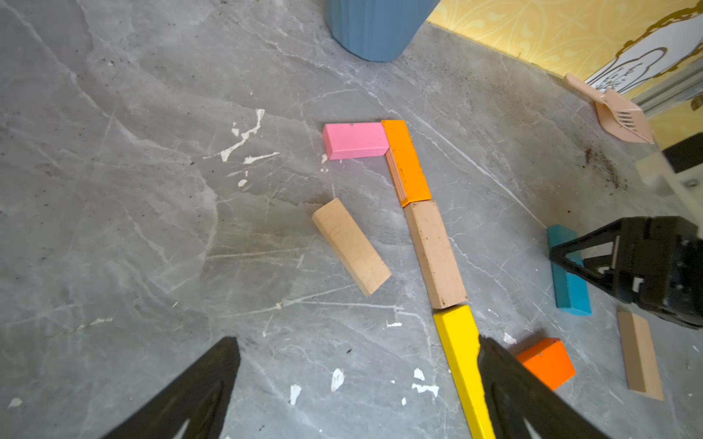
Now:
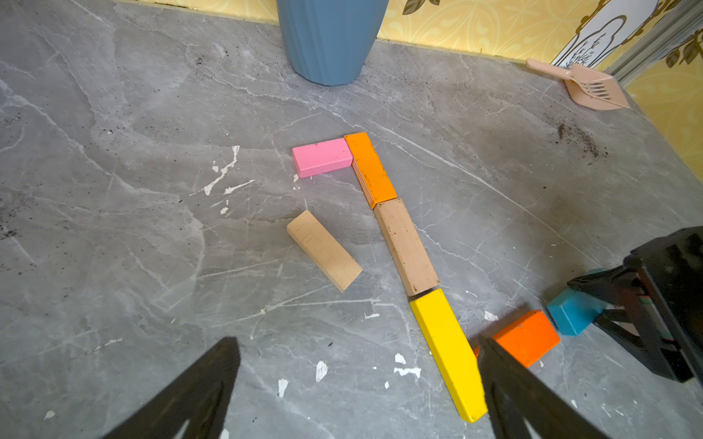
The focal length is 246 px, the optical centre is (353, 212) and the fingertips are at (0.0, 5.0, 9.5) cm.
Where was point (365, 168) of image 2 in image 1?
[401, 161]
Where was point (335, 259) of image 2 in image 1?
[363, 258]
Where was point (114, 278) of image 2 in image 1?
[107, 244]
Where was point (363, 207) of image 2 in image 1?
[392, 204]
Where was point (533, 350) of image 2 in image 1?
[550, 380]
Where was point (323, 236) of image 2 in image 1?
[353, 231]
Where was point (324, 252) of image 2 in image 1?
[353, 249]
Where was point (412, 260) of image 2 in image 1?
[442, 270]
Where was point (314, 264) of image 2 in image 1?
[337, 259]
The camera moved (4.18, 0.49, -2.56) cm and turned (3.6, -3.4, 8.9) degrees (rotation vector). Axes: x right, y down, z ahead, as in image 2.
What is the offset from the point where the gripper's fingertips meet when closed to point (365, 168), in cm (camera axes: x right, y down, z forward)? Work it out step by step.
In image 1: (401, 161)
Lens distortion: small
Without the rotation = (401, 161) rotated by (-3.6, 3.4, -8.9) degrees = (408, 168)
Disparity in x = 408 - 365 = 43 px
Pixels from centre = 408 - 353 = 55 px
Depth = (focal length * move right - pixels from centre * move ahead) / disparity = (246 * 4.18 - 55 * (-2.56)) / 43 = (1028.28 - (-140.8)) / 43 = 1169.08 / 43 = 27.2 cm
Right of the camera ~ 1.3 cm
Down from the camera ~ -4.5 cm
From the fingertips = (right, down, depth) - fingertips = (1.3, -4.5, 27.2) - (0.0, 5.0, 9.5) = (1.3, -9.5, 17.7) cm
Between the fingers? no
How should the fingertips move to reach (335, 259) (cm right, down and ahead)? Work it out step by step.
In image 1: (363, 258)
Lens distortion: small
Without the rotation = (363, 258) rotated by (-3.6, 3.4, -8.9) degrees = (386, 271)
Disparity in x = 386 - 335 = 51 px
Pixels from centre = 386 - 353 = 33 px
Depth = (focal length * move right - pixels from centre * move ahead) / disparity = (246 * 4.18 - 33 * (-2.56)) / 51 = (1028.28 - (-84.48)) / 51 = 1112.76 / 51 = 21.8 cm
Right of the camera ~ -1.6 cm
Down from the camera ~ 3.9 cm
From the fingertips = (right, down, depth) - fingertips = (-1.6, 3.9, 21.8) - (0.0, 5.0, 9.5) = (-1.6, -1.1, 12.3) cm
Between the fingers? no
